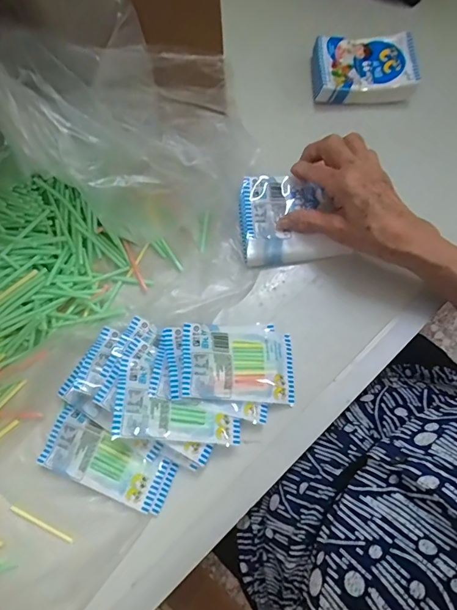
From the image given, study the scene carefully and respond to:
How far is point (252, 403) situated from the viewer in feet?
1.167

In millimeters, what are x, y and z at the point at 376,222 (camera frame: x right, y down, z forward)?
(122, -68, 340)

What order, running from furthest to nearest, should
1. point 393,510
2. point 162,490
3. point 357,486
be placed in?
point 162,490, point 357,486, point 393,510

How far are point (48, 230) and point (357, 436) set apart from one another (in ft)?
1.146

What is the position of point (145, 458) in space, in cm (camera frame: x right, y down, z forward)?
(-7.0, 12.9, 34.9)

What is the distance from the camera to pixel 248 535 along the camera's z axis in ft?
1.471

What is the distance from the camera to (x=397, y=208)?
13.60 inches

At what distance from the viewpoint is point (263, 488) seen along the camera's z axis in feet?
1.188

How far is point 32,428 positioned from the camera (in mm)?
373

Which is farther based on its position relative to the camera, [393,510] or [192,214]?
[192,214]

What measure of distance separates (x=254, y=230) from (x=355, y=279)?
11.2 cm

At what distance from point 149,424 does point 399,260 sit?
0.248 meters

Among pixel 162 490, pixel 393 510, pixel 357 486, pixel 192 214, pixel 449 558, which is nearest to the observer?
pixel 449 558

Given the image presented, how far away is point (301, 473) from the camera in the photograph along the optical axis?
40.8 centimetres

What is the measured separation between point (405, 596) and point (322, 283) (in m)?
0.260

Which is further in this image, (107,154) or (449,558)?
(107,154)

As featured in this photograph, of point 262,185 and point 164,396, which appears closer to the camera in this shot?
point 164,396

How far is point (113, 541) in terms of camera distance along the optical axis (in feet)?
1.128

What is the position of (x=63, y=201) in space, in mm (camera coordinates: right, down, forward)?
(-155, -97, 389)

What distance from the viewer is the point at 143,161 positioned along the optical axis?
13.16 inches

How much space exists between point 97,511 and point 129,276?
21.1 cm

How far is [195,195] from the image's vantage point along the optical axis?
38.3 centimetres
